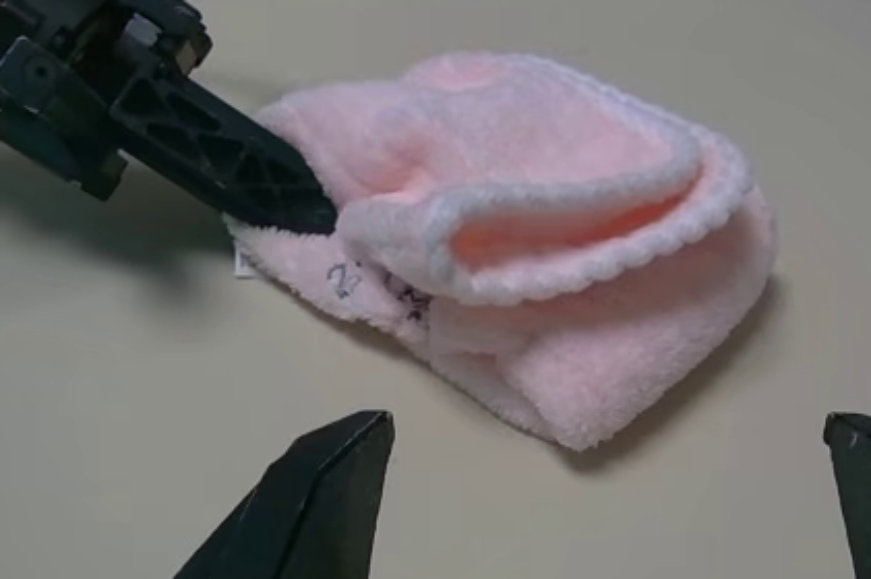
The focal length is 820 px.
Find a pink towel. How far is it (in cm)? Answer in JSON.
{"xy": [553, 236], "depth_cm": 23.6}
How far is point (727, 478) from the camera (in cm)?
22.5
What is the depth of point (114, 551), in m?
0.20
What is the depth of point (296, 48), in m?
0.40
